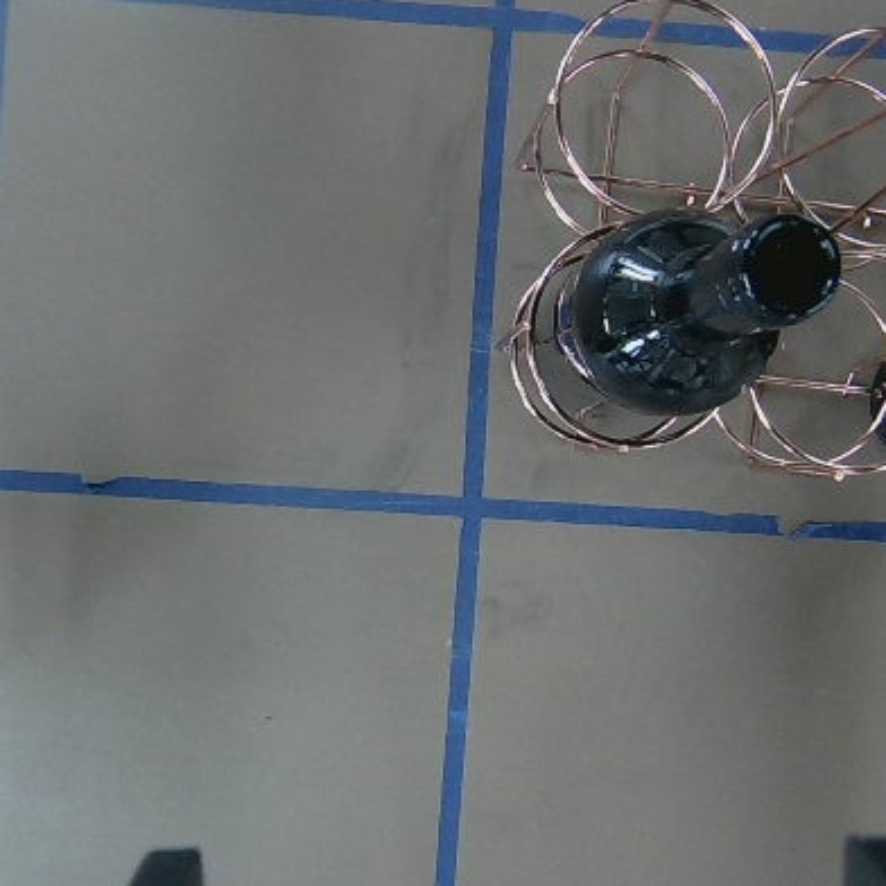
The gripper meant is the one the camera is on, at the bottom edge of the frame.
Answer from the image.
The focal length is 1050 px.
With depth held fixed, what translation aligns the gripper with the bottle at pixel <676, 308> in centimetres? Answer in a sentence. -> You'd go 6.1 cm right and 9.2 cm up.
